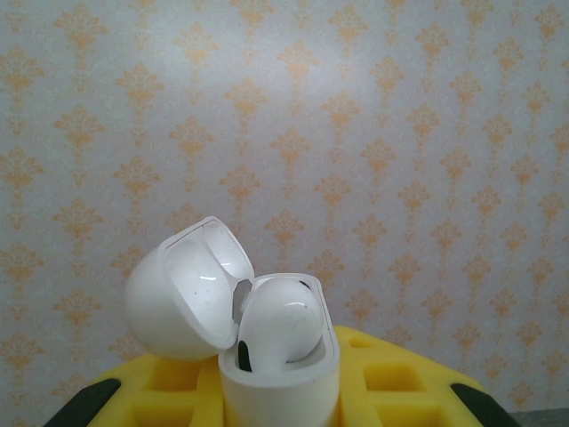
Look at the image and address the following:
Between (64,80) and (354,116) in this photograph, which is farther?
(354,116)

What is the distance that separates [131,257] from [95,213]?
76 mm

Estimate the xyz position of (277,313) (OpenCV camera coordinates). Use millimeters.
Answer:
(0, 19, 66)

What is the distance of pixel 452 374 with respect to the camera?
0.209 ft

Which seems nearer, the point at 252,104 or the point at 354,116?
the point at 252,104

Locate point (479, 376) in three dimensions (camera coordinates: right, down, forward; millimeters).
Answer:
(375, 305, 651)

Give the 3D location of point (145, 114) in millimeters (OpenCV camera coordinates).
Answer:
(-182, -135, 471)

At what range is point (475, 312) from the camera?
0.630m

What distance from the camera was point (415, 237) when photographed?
584mm

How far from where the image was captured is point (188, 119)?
48.4cm

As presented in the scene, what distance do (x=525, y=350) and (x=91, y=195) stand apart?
808 millimetres

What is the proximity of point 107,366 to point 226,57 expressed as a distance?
47.3 centimetres

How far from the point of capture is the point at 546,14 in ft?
1.914

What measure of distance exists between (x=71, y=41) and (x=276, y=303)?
0.516 m

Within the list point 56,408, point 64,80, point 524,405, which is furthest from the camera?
point 524,405

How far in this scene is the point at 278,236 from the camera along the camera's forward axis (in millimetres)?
533

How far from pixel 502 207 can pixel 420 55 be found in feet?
0.992

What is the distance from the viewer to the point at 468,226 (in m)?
0.604

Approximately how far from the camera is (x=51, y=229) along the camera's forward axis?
464mm

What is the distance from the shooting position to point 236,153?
504 millimetres

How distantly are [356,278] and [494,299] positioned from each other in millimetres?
283

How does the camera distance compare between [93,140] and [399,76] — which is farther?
[399,76]

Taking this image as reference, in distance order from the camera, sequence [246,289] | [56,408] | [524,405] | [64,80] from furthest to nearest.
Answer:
[524,405] > [56,408] > [64,80] > [246,289]
